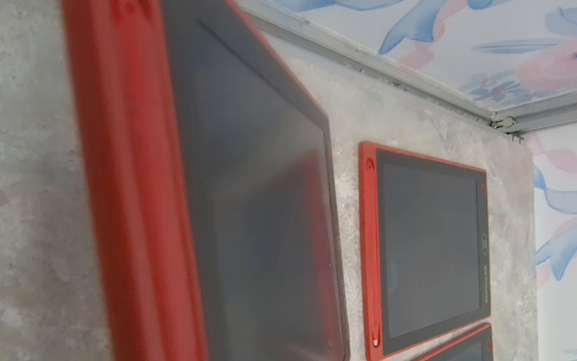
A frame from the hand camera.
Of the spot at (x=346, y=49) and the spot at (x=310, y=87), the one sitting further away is the spot at (x=346, y=49).
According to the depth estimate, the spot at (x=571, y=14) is 0.379 meters from the camera.
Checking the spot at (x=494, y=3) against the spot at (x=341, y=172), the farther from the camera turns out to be the spot at (x=494, y=3).
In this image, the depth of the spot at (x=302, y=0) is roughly 0.323 meters.
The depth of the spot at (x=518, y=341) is 0.503 meters.
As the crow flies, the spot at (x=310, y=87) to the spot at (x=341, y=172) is 0.054 meters.
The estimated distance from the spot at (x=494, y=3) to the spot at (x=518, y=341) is 0.368 meters.
